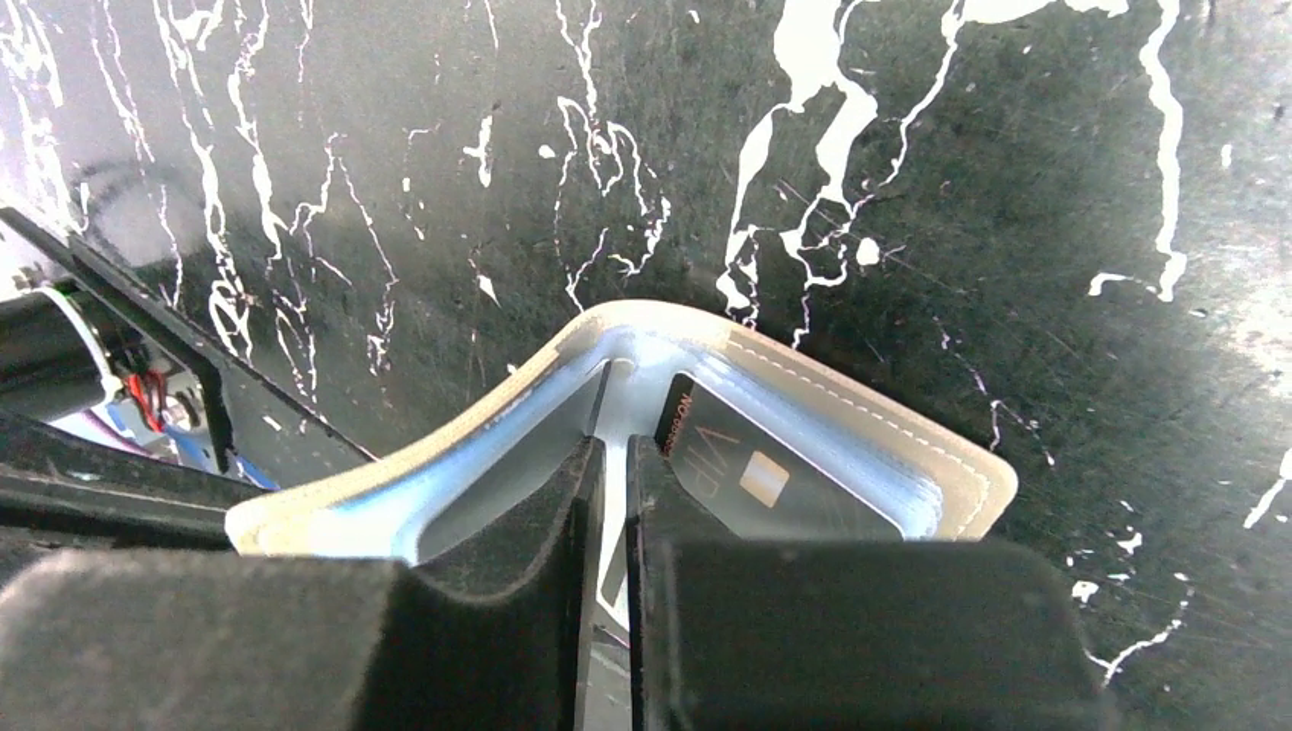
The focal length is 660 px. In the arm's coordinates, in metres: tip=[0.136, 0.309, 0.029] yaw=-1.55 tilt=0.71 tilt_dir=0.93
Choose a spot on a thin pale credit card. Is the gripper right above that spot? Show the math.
Thin pale credit card: at (735, 454)
Spot straight below the gripper: (624, 440)
Gap right in the picture ≈ 0.026 m
Gap up in the picture ≈ 0.004 m
Picture right, in the arm's axes = (cos(yaw), sin(yaw)) = (cos(-1.55), sin(-1.55)) = (0.021, -1.000)
Picture up, in the arm's axes = (-sin(yaw), cos(yaw)) = (1.000, 0.021)
Move = gap right · picture right + gap up · picture up = 0.026 · (0.021, -1.000) + 0.004 · (1.000, 0.021) = (0.005, -0.026) m
Target = tip + move = (0.136, 0.309) + (0.005, -0.026) = (0.141, 0.283) m
Length of the move = √(0.005² + (-0.026)²) = 0.026 m
Lined up (within 0.02 m)? 0.026 ≥ 0.02, so no
